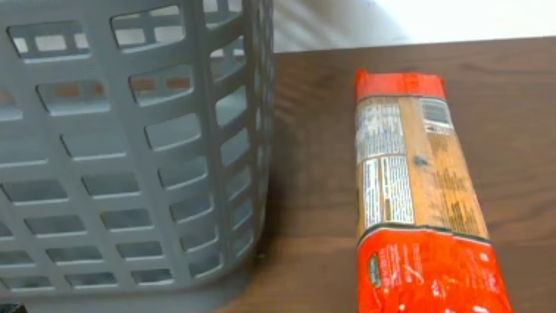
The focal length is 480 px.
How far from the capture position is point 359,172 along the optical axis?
360mm

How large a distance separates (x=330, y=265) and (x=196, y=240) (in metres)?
0.10

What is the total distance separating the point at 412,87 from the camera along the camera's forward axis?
1.476 ft

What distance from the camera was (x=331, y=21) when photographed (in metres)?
0.60

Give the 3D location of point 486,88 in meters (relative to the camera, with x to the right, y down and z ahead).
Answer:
(0.220, -0.071, 0.493)

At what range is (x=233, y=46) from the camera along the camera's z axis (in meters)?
0.21

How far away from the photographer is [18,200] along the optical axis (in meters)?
0.23

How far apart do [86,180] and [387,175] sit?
201 mm

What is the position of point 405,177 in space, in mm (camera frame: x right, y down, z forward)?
(91, 15, 335)

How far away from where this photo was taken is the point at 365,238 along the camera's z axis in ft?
0.97

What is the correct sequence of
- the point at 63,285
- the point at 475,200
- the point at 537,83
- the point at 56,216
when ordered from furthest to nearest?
the point at 537,83 → the point at 475,200 → the point at 63,285 → the point at 56,216

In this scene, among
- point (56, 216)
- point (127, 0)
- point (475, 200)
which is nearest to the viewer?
point (127, 0)

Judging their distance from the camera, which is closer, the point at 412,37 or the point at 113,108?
the point at 113,108

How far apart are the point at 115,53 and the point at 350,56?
45.2 cm

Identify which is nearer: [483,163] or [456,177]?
[456,177]

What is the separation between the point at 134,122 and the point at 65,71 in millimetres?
31

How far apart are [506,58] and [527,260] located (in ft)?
1.05

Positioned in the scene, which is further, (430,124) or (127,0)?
(430,124)

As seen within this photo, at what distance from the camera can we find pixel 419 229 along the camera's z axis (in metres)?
0.29

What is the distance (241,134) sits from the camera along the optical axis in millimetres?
240

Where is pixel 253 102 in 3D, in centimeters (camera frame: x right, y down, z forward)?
(-1.1, -2.6, 23.1)

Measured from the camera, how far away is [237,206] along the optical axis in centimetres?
25.3

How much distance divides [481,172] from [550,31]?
1.039 ft
